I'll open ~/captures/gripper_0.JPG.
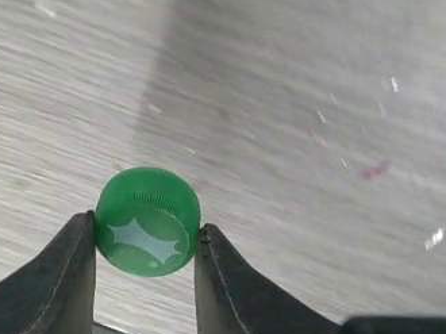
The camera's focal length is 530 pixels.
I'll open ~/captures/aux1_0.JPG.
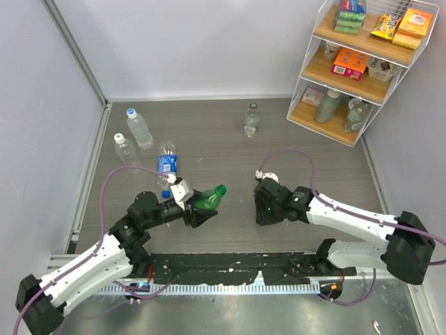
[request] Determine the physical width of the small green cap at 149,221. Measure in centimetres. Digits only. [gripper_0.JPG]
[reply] 2.7
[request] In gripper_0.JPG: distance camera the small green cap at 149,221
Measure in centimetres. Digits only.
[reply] 13.5
